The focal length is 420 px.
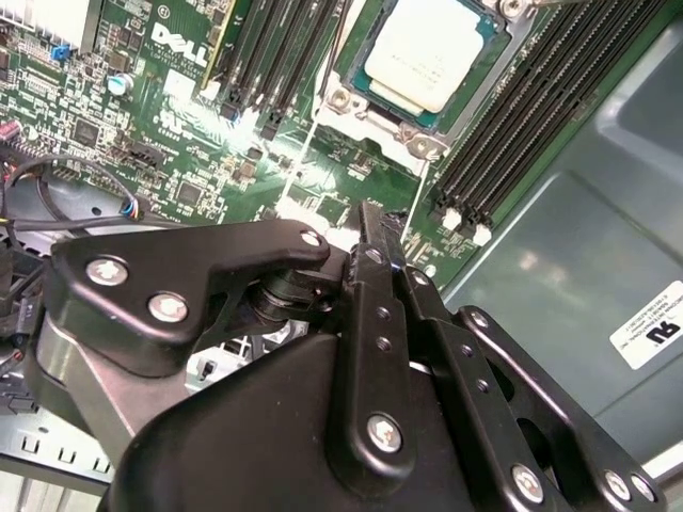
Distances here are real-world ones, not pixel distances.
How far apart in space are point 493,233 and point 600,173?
67 mm

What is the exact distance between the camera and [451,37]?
7.28 inches

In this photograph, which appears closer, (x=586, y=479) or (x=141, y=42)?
(x=586, y=479)

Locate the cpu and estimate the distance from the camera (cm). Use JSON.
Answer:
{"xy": [427, 54], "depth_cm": 18.8}

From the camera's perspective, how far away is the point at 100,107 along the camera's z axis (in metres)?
0.210

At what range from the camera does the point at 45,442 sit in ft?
0.734

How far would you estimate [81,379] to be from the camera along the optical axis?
67mm

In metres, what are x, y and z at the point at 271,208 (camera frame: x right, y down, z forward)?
(-0.039, -0.026, 0.239)

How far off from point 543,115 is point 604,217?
6.1 centimetres

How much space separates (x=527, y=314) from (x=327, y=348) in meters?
0.144

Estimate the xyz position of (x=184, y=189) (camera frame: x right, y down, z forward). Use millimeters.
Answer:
(-86, -36, 233)

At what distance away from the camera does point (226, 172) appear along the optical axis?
0.228m

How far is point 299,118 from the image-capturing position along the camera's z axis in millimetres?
212

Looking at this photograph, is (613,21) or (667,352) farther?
(613,21)

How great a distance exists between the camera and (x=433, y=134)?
0.212 metres

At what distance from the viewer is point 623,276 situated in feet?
0.518

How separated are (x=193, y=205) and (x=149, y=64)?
0.074 metres

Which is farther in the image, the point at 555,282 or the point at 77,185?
the point at 77,185
